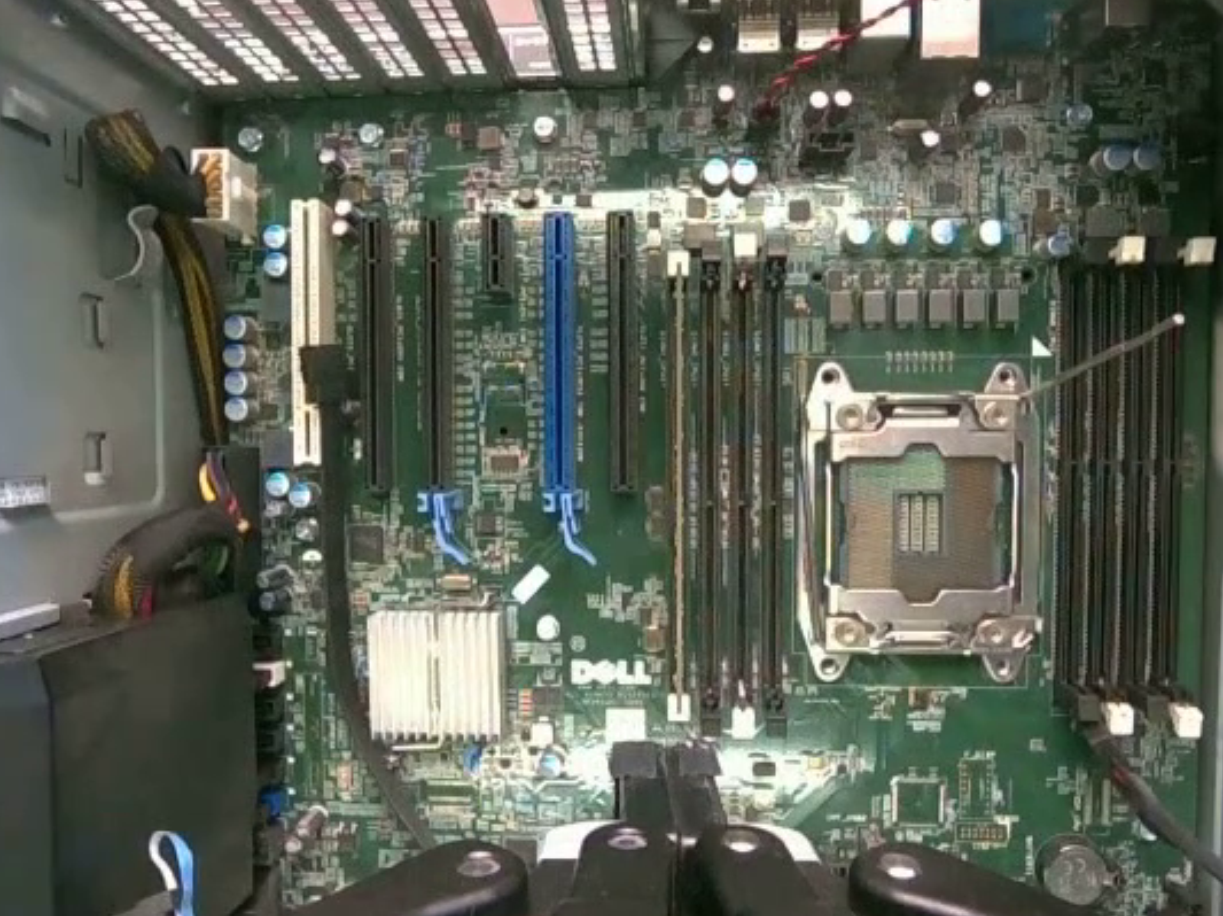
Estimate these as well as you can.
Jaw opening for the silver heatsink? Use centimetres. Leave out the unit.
4.4
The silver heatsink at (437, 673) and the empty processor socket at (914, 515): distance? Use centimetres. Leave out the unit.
16.4
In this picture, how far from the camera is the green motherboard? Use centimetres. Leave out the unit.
30.1
